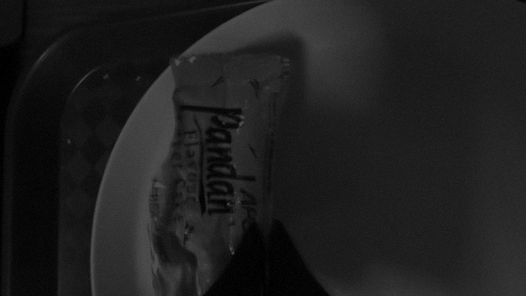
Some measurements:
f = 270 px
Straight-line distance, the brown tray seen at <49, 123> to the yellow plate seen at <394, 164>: 163 mm.
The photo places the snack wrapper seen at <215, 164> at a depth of 91 mm.
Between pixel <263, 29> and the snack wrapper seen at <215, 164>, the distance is 49 mm.
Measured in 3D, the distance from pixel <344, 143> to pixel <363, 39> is 38 mm.
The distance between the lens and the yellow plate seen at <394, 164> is 97 mm.
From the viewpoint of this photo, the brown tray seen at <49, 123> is 136 mm away.
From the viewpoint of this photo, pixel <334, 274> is 101 mm away.
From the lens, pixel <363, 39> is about 93 mm away.
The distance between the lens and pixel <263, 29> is 91 mm.
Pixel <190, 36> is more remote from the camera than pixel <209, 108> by 25 mm.
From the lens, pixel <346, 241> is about 101 mm away.
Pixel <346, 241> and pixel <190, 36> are 106 mm apart.
